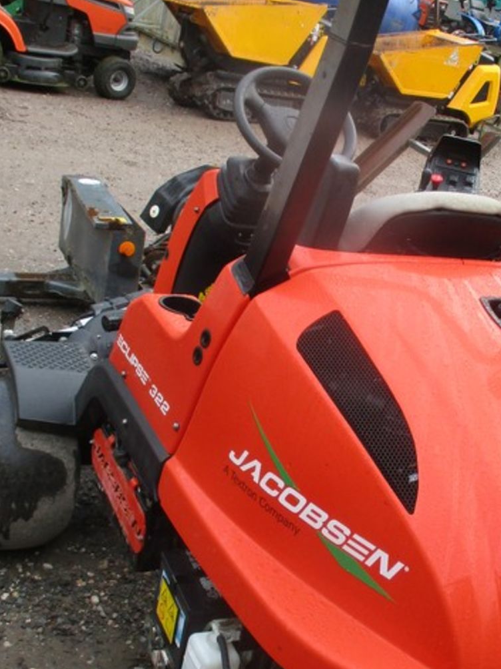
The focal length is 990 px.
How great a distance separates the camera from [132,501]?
249cm

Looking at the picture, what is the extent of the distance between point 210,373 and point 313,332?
0.31 metres

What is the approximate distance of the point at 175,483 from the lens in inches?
85.0

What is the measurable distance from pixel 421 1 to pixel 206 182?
10.00 m

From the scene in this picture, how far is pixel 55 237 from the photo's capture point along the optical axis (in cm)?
581

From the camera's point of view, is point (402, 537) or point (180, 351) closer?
point (402, 537)

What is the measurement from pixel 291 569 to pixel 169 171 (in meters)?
6.04

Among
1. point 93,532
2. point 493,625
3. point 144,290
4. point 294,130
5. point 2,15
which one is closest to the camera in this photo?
point 493,625

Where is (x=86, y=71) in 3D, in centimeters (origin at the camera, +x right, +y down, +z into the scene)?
(-153, -248, 950)

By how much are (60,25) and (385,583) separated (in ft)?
26.8

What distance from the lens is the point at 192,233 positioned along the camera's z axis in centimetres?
319

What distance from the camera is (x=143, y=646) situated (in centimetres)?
281

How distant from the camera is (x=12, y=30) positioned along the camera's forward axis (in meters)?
8.59

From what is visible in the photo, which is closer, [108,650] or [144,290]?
[108,650]

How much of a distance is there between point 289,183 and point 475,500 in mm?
718

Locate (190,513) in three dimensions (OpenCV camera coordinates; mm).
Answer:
(-122, 371, 2082)

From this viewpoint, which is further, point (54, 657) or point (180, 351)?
point (54, 657)

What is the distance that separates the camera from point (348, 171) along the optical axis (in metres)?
2.16

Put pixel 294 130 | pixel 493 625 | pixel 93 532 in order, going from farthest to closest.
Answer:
pixel 93 532 > pixel 294 130 > pixel 493 625

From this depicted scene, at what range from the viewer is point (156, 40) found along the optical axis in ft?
34.0

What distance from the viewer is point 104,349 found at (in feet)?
10.7

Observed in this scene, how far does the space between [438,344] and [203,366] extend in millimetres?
539

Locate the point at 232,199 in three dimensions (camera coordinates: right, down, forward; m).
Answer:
(-0.05, -0.38, 2.82)
